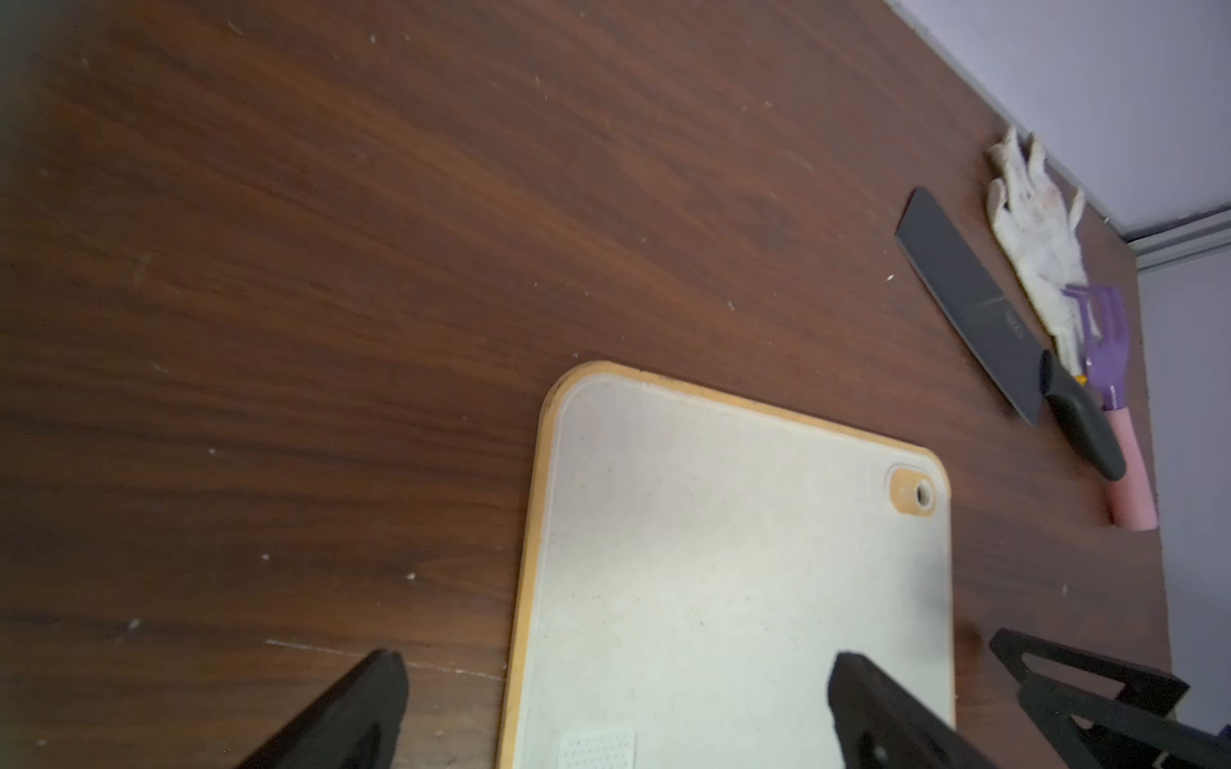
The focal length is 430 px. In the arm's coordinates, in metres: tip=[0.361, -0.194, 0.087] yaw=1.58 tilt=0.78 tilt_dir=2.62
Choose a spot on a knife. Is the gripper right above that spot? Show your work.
Knife: pixel (1023, 366)
Where the gripper would land: (533, 595)
Gap right in the image ≈ 0.389 m
Gap up in the image ≈ 0.127 m
Image right, in the arm's axes = (cos(yaw), sin(yaw)) = (cos(1.58), sin(1.58)) = (-0.009, 1.000)
Image up, in the arm's axes = (-sin(yaw), cos(yaw)) = (-1.000, -0.009)
Move = gap right × image right + gap up × image up = 0.389 × (-0.009, 1.000) + 0.127 × (-1.000, -0.009) = (-0.131, 0.388) m
New position = tip + move = (0.361, -0.194) + (-0.131, 0.388) = (0.230, 0.194) m
Distance to move = √((-0.131)² + 0.388²) = 0.410 m
Lined up (within 0.02 m)? 0.410 ≥ 0.02, so no
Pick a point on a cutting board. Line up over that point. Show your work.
Cutting board: pixel (737, 532)
Where the gripper would land: (533, 595)
Gap right in the image ≈ 0.092 m
Gap up in the image ≈ 0.018 m
Image right, in the arm's axes = (cos(yaw), sin(yaw)) = (cos(1.58), sin(1.58)) = (-0.009, 1.000)
Image up, in the arm's axes = (-sin(yaw), cos(yaw)) = (-1.000, -0.009)
Move = gap right × image right + gap up × image up = 0.092 × (-0.009, 1.000) + 0.018 × (-1.000, -0.009) = (-0.019, 0.092) m
New position = tip + move = (0.361, -0.194) + (-0.019, 0.092) = (0.342, -0.102) m
Distance to move = √((-0.019)² + 0.092²) = 0.094 m
Already lined up (within 0.02 m)? 0.094 ≥ 0.02, so no
